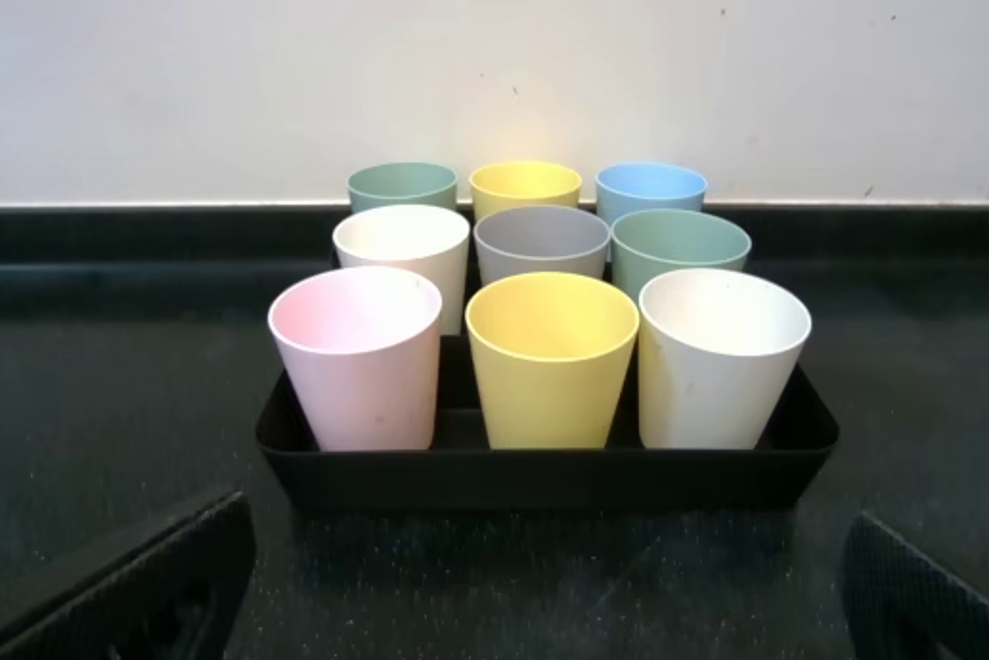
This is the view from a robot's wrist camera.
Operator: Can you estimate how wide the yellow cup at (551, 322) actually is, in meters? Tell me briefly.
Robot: The yellow cup at (551, 322) is roughly 0.062 m across.
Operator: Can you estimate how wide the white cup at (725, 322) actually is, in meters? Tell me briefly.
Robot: The white cup at (725, 322) is roughly 0.063 m across.
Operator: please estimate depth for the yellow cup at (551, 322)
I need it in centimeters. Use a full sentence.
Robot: From where the picture was taken, the yellow cup at (551, 322) is about 29.8 cm away.
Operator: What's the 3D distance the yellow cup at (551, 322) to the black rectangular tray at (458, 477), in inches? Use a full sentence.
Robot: The 3D distance between the yellow cup at (551, 322) and the black rectangular tray at (458, 477) comes to 3.4 in.
